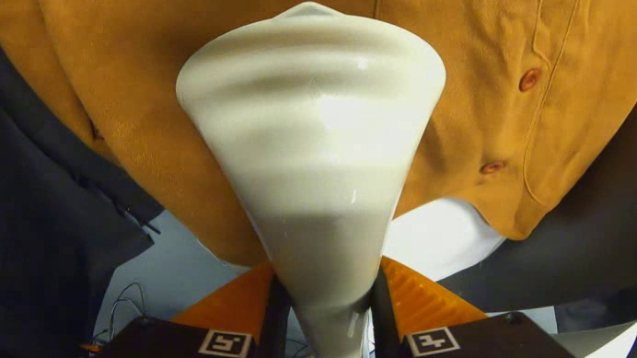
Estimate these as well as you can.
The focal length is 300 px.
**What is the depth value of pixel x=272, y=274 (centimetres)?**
13 centimetres

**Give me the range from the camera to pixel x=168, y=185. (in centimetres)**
15 centimetres

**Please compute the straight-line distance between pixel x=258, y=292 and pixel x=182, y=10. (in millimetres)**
131 millimetres

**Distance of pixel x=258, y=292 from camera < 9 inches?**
yes

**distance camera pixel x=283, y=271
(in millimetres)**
119 millimetres

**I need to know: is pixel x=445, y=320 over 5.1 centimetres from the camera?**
yes

